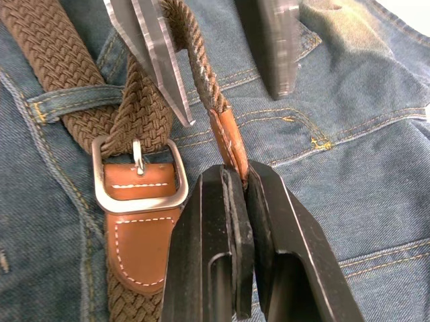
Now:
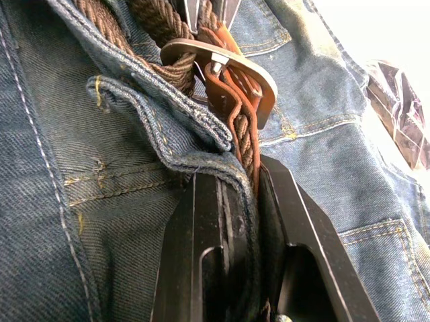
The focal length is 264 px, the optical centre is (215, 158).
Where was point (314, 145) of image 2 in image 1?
[356, 151]
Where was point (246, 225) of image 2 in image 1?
on the gripper
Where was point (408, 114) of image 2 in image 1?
out of view
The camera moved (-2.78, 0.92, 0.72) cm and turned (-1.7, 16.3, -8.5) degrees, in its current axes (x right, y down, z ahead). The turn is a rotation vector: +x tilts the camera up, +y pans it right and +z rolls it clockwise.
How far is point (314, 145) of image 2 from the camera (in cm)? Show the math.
Same point in image 1: (356, 151)
Lens distortion: small
Corrected for the turn = (356, 151) rotated by (1.7, -16.3, 8.5) degrees = (271, 158)
Disparity in x = 271 - 314 = -43 px
Pixels from centre = 271 - 215 = 56 px
Depth = (focal length * move right - pixels from centre * move ahead) / disparity = (264 * (-2.78) - 56 * 0.72) / (-43) = (-733.92 - 40.32) / (-43) = -774.24 / (-43) = 18.0 cm
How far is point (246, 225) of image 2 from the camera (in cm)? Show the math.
Same point in image 1: it moves with the camera, so can't triangulate
Estimated depth ≈ 6.7 cm
